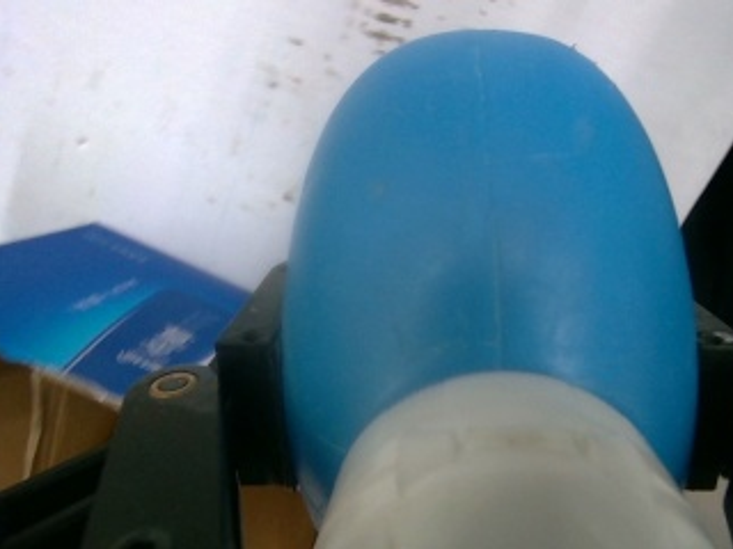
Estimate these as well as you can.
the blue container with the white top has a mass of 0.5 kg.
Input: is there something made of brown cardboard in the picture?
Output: yes, there's some brown cardboard at the lower left.
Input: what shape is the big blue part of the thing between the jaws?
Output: rounded, like an oval
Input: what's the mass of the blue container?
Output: 0.5 kg
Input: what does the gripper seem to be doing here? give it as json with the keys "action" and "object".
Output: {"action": "holding", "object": "blue bottle with a white cap"}
Input: The bottle near <486, 218> — depth? Answer in a sentence.
Output: The range from the camera to the bottle near <486, 218> is 6.9 cm.
